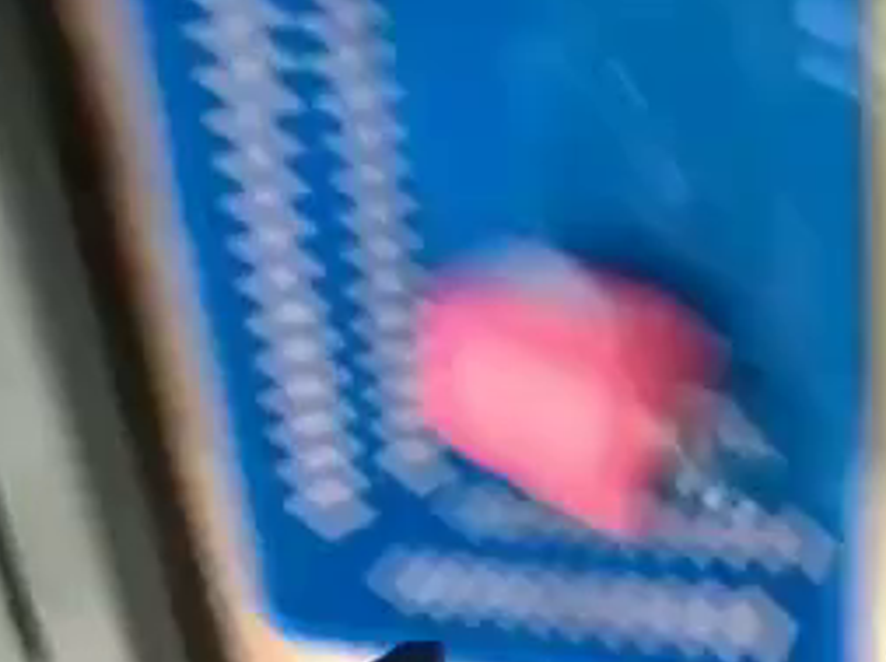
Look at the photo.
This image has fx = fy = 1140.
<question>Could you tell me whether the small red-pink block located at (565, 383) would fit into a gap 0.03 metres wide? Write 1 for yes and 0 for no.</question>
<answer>0</answer>
